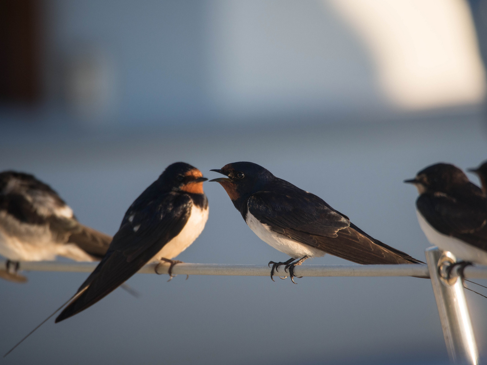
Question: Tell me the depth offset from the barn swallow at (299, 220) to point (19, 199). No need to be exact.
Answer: ~17 cm

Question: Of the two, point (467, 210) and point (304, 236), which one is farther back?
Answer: point (304, 236)

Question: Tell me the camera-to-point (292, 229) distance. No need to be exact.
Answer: ~44 cm

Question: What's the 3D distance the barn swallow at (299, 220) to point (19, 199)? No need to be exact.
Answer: ~29 cm

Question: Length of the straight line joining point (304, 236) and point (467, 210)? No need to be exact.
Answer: ~11 cm

